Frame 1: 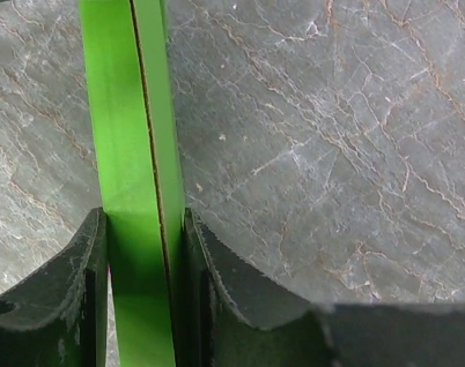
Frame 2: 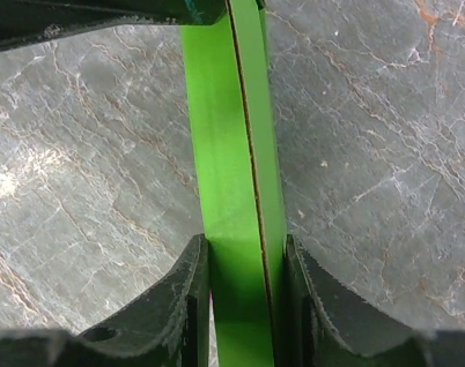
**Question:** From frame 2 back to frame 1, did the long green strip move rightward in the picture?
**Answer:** no

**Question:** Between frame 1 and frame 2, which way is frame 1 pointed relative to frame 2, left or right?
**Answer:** right

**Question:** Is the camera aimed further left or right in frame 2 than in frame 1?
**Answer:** left

